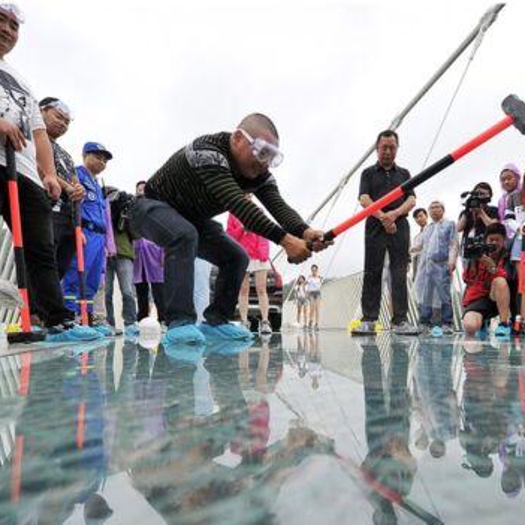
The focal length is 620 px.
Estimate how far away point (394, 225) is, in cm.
532.0
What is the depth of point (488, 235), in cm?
578.5
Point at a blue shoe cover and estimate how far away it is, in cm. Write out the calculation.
Location: (74, 334)
Endpoints: (47, 335), (100, 334)
Span in the image = sqrt((100 - 47)**2 + (335 - 334)**2) = 53 px
True span ~ 32.0 cm
Depth = focal length * true span / span in the image = 620 * 32.0 / 53 = 374.3 cm
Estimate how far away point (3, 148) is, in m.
3.431
